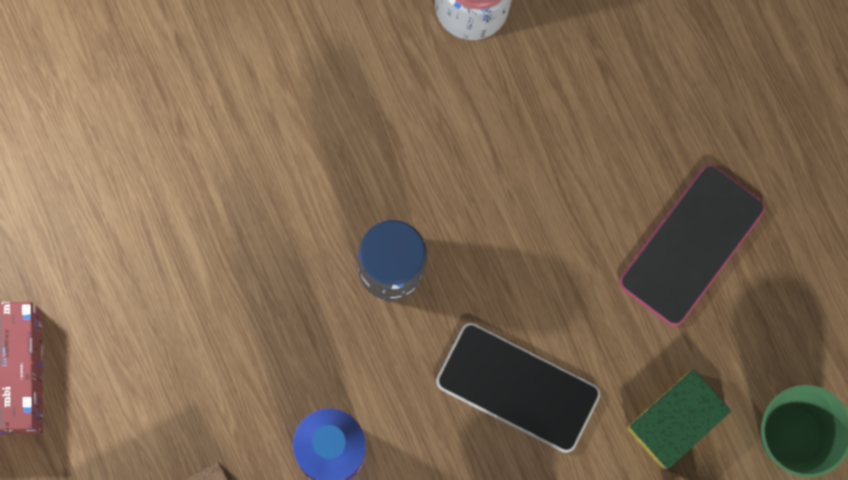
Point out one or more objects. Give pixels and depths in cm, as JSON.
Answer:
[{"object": "sponge", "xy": [679, 419], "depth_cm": 208.3}, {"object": "phone", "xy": [518, 387], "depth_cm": 210.1}]

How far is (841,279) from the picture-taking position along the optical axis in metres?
2.14

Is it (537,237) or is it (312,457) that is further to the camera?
(537,237)

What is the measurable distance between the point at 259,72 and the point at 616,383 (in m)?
0.47

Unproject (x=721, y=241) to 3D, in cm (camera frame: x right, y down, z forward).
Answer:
(29.7, 0.2, 212.9)

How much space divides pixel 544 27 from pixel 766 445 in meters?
0.48

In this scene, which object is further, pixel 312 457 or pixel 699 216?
pixel 699 216

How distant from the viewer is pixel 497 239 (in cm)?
213.1

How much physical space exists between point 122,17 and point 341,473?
52.9cm

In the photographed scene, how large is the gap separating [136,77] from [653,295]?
56.2 centimetres

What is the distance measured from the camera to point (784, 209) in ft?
7.04

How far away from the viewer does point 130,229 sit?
2.12 m

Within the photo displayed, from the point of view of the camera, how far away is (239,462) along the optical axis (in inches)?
82.25

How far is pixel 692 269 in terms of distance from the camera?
83.63 inches

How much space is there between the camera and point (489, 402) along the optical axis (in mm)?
2098

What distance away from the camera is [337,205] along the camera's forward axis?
2.13 metres

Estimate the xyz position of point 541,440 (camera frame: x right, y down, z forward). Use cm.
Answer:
(11.6, 19.7, 209.5)
